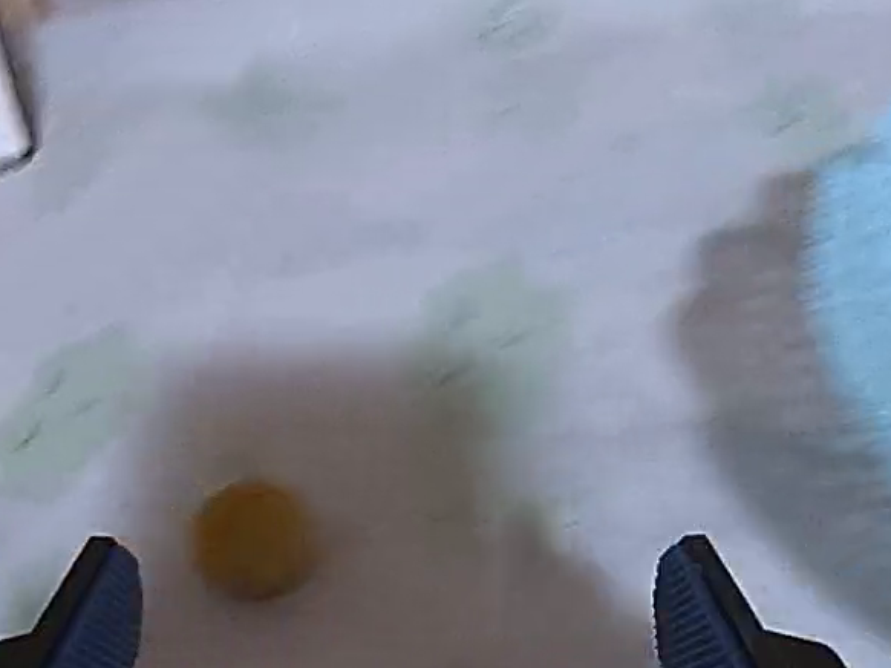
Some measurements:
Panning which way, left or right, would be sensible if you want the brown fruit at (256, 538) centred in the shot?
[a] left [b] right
[a] left
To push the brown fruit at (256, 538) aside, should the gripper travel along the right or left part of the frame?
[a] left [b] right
[a] left
